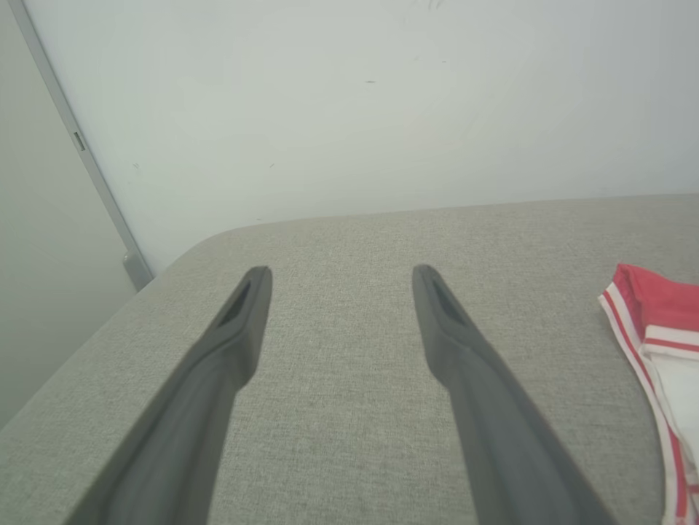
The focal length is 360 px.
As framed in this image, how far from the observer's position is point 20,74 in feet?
1.991

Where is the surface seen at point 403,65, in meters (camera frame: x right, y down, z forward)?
(0.087, -0.314, 0.549)

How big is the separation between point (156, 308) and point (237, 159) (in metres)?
0.398

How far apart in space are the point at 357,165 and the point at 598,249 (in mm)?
429

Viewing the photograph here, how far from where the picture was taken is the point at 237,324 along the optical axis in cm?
8.4

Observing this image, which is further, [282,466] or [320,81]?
[320,81]

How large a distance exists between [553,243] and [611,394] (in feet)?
0.579

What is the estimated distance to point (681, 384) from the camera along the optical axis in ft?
0.663

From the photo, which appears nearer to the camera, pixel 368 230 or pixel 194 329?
pixel 194 329

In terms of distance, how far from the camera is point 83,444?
256mm

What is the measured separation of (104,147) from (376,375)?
31.69 inches

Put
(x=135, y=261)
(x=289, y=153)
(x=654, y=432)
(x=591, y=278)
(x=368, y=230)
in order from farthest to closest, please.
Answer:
(x=135, y=261), (x=289, y=153), (x=368, y=230), (x=591, y=278), (x=654, y=432)

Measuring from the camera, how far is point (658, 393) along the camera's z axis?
0.202 meters

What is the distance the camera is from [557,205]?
0.425 metres

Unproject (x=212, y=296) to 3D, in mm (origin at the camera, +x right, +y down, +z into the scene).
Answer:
(-148, 36, 386)

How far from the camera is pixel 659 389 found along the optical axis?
20.4 centimetres

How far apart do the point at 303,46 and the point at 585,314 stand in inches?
21.90

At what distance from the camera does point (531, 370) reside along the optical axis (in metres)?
0.232

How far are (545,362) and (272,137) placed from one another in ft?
1.940

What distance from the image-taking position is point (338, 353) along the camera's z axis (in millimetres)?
275

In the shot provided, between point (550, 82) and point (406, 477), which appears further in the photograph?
point (550, 82)

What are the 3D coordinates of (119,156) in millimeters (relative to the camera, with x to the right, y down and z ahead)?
(-493, -228, 753)

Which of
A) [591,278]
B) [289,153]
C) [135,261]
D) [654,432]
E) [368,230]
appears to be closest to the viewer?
[654,432]
